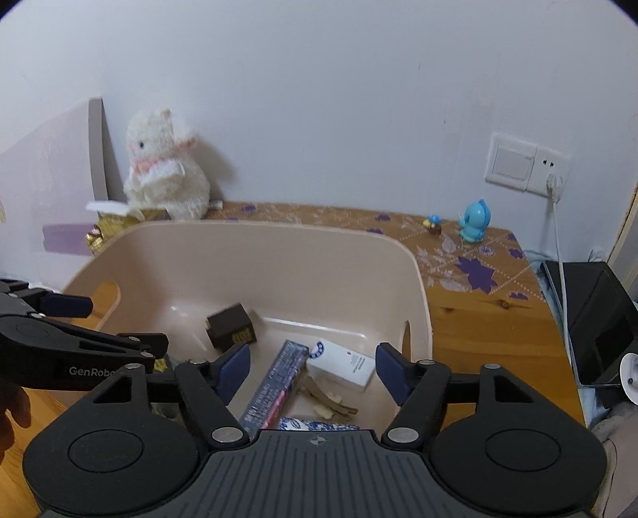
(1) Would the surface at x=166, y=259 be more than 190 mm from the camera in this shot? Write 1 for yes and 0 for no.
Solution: 1
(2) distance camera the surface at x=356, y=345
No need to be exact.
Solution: 298 mm
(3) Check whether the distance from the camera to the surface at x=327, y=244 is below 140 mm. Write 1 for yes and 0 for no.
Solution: 0
